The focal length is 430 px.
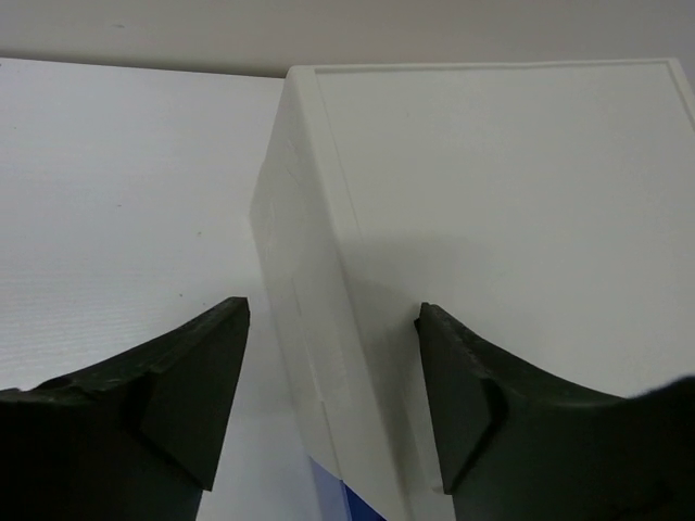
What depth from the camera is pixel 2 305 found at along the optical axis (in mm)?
247

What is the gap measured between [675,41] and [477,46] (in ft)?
0.64

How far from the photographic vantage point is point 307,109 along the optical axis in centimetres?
15.7

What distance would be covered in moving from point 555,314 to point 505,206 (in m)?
0.05

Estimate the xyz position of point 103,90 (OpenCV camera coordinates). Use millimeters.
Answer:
(-171, -122, 296)

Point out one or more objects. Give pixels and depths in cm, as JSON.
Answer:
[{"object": "worktop", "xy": [109, 218], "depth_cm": 27.7}]

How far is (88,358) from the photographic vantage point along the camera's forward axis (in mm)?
254

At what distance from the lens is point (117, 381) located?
0.07 meters

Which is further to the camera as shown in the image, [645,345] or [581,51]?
[581,51]

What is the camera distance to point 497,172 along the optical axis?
0.17 metres

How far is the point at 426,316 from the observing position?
0.14 metres

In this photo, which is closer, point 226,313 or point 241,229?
point 226,313

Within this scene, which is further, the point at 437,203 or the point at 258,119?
the point at 258,119

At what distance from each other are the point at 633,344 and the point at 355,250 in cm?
12.6

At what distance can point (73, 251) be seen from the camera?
266mm

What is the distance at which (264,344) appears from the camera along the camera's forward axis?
288mm

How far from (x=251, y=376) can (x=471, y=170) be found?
19.3 cm

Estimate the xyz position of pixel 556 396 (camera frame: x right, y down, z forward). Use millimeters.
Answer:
(34, 22, 69)
